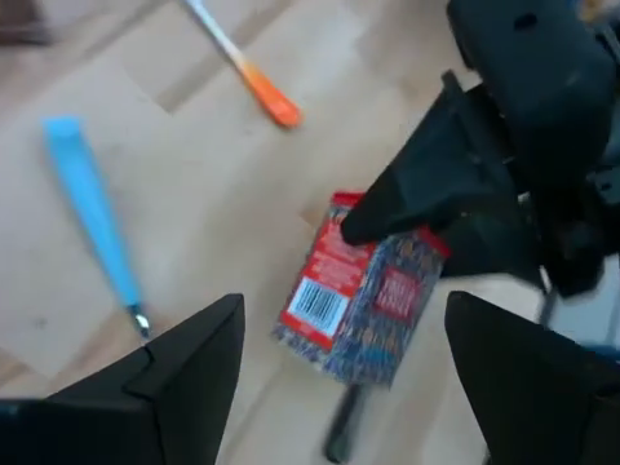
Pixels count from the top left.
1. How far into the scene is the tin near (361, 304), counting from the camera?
Approximately 18 cm.
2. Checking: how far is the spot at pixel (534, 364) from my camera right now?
Approximately 7 cm.
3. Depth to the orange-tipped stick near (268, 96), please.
Approximately 25 cm.
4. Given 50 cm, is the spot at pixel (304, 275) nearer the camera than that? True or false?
True.
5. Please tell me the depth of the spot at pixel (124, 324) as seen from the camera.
Approximately 19 cm.
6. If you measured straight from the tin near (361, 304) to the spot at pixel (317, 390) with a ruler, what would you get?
Approximately 9 cm.
